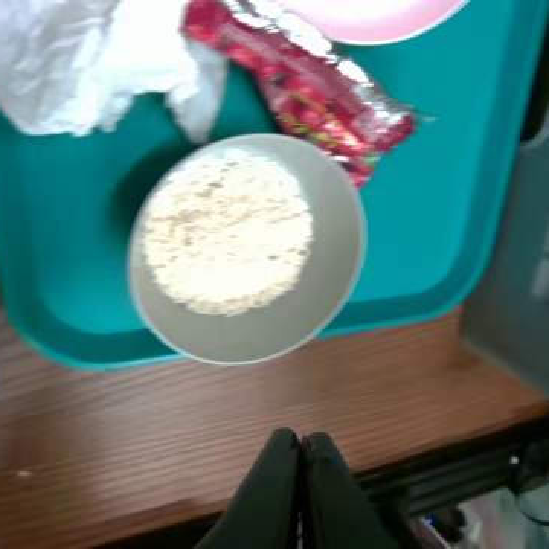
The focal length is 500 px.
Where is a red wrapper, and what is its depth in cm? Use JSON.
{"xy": [333, 107], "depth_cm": 25.2}
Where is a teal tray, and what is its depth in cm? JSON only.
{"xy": [64, 183], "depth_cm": 23.4}
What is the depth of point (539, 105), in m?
0.309
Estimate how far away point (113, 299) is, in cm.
26.6
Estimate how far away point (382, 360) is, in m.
0.372
